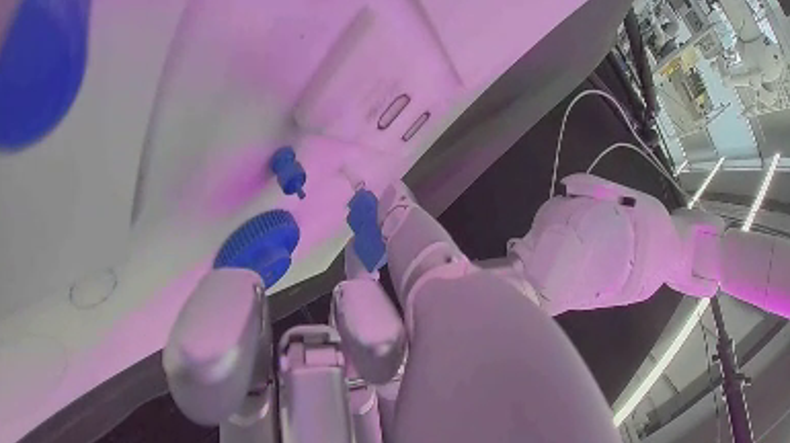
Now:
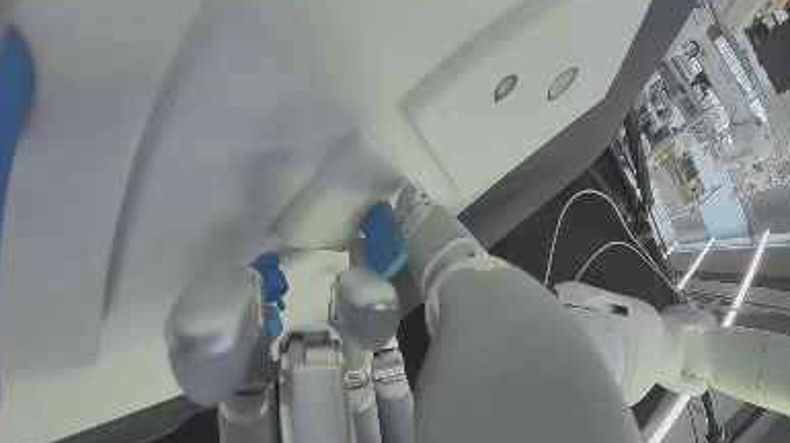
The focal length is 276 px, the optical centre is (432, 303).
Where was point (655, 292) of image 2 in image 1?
[664, 195]
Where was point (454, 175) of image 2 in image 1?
[458, 64]
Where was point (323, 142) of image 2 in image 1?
[335, 21]
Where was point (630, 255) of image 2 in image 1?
[639, 157]
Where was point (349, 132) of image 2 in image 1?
[359, 11]
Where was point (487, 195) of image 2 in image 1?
[490, 93]
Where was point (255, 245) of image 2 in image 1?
[273, 135]
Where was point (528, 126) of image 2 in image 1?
[526, 12]
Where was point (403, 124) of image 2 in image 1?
[407, 4]
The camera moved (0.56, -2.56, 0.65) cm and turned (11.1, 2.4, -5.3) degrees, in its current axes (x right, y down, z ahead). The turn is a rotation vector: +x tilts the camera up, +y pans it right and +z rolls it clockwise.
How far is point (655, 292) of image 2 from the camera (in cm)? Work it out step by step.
Same point in image 1: (664, 195)
Lens distortion: too large to triangulate
Depth ≈ 57.5 cm
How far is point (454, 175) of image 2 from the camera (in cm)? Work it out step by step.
Same point in image 1: (458, 64)
Lens distortion: too large to triangulate
Depth ≈ 15.5 cm
